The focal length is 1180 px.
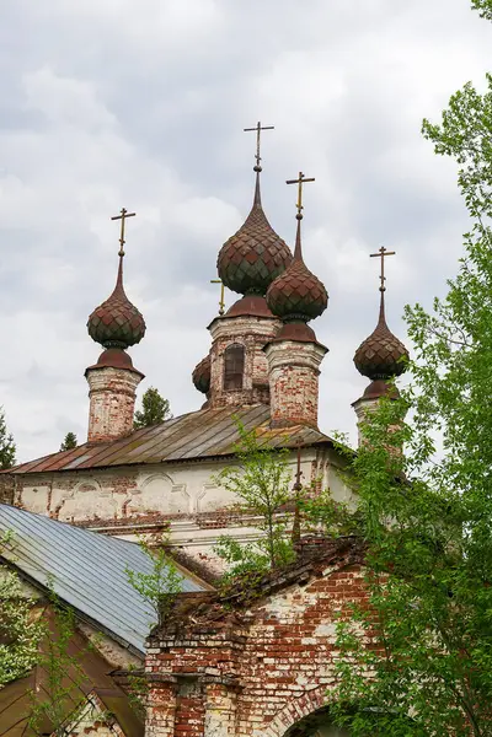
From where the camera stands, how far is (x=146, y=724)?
10.0 m

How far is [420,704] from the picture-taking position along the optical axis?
8.18m

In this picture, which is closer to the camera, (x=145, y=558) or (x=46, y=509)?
(x=145, y=558)

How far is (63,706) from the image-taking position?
38.7 ft

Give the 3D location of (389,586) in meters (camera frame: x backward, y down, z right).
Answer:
(-8.59, 1.59, 1.04)

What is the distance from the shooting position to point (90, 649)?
1319 cm

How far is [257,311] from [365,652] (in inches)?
601

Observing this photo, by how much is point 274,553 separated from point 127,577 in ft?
12.4

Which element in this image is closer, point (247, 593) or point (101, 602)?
point (247, 593)

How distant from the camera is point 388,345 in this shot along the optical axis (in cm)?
2452

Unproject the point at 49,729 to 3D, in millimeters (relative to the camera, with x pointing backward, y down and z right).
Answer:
(-11734, 3591, -1951)

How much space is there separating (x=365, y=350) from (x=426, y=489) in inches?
625

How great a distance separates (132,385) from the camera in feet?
78.2

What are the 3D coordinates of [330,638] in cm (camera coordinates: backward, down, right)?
(-963, 220, 69)

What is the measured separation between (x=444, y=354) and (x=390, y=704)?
9.14 feet

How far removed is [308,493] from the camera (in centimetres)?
1845

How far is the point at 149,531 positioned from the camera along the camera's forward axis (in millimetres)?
20391

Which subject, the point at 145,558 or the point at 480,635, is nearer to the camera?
the point at 480,635

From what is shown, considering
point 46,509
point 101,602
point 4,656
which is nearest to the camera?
point 4,656

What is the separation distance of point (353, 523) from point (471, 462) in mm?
1440

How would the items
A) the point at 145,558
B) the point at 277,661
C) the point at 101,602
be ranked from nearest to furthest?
the point at 277,661, the point at 101,602, the point at 145,558

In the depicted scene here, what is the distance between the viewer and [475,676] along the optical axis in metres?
8.27

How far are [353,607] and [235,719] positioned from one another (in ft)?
4.99
